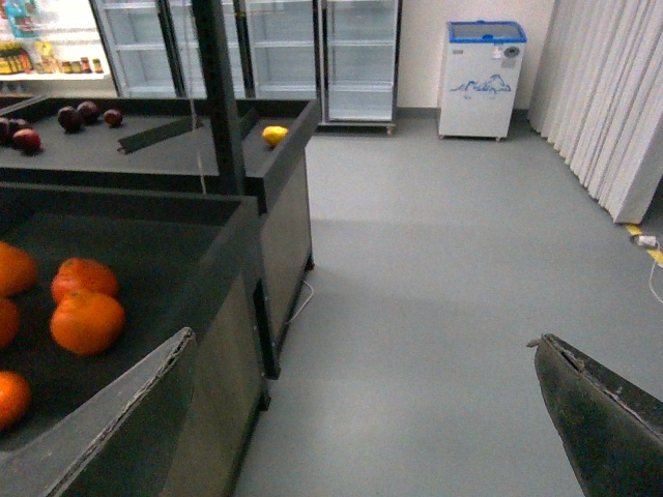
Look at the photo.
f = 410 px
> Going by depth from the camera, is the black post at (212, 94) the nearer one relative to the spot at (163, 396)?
No.
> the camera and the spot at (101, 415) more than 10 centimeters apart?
No.
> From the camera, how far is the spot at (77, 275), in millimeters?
Looks like 689 millimeters.
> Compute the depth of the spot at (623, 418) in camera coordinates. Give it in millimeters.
Approximately 73 millimeters.
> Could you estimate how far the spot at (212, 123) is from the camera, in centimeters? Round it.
Its depth is about 86 centimeters.
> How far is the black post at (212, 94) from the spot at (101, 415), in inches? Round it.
Looks like 34 inches.
